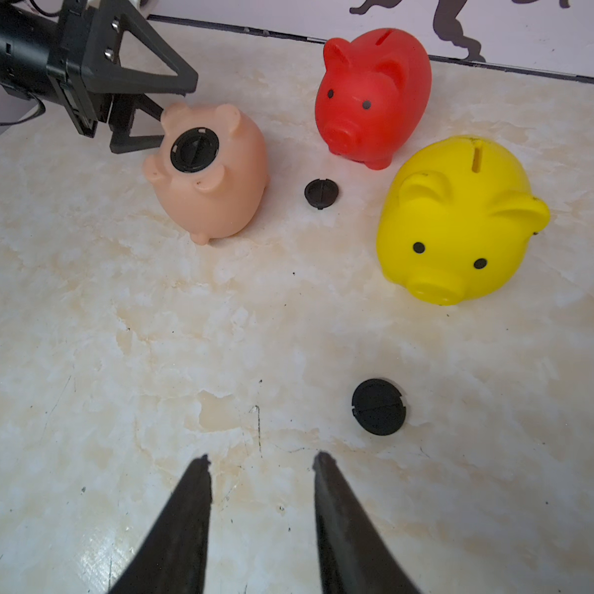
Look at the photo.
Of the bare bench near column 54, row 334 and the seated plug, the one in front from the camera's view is the seated plug.
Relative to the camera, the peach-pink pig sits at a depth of 11 in.
